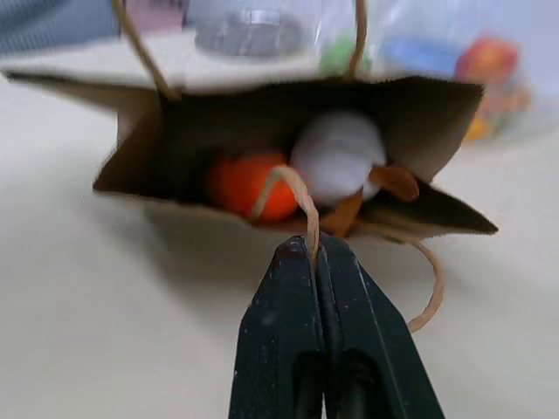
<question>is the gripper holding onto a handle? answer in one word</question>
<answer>yes</answer>
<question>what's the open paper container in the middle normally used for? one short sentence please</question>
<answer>it's normally used for carrying things around.</answer>
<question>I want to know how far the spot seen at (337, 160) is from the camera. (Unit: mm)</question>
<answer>Around 195 mm</answer>
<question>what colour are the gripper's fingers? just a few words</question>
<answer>black or very dark</answer>
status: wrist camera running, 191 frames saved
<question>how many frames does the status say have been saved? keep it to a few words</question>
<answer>191 frames</answer>
